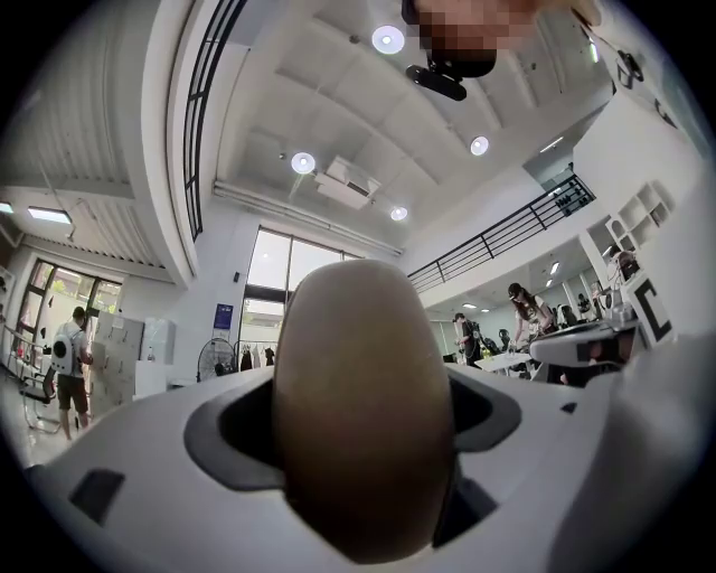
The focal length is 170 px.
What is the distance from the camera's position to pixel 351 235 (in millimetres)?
4776

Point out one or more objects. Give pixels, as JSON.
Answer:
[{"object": "glasses case", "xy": [365, 413]}]

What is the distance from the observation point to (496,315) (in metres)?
5.333

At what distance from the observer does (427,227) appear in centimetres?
497.5

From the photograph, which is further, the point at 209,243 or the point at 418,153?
the point at 418,153

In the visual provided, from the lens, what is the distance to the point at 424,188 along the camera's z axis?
15.203ft

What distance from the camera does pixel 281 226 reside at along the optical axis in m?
3.823

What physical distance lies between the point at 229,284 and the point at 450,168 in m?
6.278

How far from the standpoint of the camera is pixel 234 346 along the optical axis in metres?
2.314

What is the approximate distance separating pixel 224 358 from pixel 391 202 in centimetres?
567.5

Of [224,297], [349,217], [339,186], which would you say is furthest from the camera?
[349,217]

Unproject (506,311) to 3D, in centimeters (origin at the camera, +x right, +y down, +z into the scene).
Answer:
(553.5, 93.6, 507.2)

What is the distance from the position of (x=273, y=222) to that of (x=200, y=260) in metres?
1.847

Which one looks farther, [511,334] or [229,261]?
[511,334]

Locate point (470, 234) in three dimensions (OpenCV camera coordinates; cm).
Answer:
(293.6, -135.6, 382.2)

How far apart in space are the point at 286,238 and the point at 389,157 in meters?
3.432

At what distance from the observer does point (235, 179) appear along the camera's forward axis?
3.183 m

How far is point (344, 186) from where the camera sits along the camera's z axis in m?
3.660
